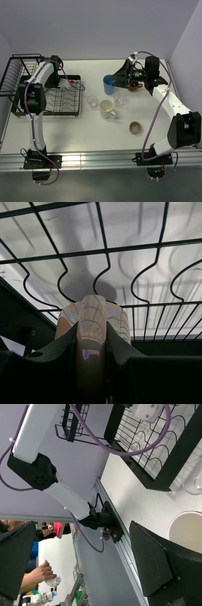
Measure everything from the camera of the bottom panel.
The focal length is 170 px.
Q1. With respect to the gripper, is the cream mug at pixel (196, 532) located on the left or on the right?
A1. Right, judging by the image.

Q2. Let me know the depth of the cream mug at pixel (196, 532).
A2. The depth is 27.0 cm.

